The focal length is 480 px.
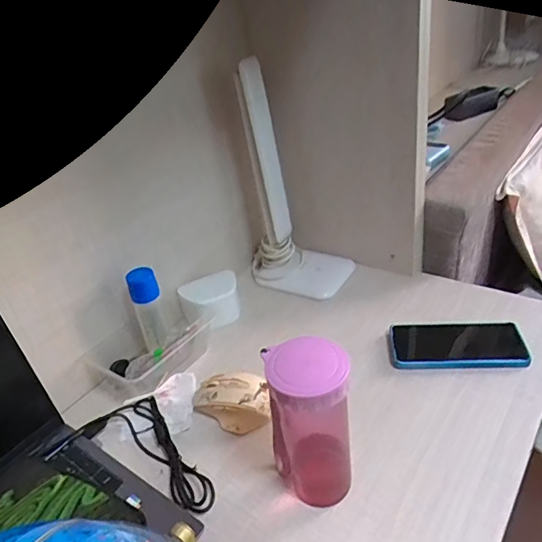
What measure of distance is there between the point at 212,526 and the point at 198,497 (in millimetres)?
37

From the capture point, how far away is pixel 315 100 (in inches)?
29.07

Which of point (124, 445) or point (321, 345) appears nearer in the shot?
point (321, 345)

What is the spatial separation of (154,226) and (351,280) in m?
0.32

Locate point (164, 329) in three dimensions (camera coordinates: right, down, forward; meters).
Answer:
(-0.149, 0.082, 0.669)

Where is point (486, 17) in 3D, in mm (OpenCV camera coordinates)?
(606, -712, 1342)

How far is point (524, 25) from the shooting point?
147.2 cm

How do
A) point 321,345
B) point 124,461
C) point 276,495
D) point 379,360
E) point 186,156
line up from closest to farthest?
point 321,345, point 276,495, point 124,461, point 379,360, point 186,156

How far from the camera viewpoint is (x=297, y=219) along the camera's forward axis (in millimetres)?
881

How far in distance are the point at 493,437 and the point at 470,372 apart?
0.287 ft

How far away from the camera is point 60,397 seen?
1.968ft

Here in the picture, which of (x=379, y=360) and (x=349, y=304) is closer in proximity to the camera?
(x=379, y=360)

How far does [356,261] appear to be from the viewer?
0.83 metres

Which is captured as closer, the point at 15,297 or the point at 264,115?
the point at 15,297

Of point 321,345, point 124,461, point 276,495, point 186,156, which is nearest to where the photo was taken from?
point 321,345

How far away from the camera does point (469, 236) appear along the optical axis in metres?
0.77

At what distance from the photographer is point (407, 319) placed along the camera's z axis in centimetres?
68.9

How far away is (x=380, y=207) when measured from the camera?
747 mm

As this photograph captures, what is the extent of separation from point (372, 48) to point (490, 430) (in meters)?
0.50

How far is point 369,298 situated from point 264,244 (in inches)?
8.19

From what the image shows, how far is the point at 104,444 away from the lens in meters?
0.56

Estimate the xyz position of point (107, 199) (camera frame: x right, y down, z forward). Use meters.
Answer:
(-0.214, -0.094, 0.626)

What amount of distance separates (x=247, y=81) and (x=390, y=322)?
40.1cm
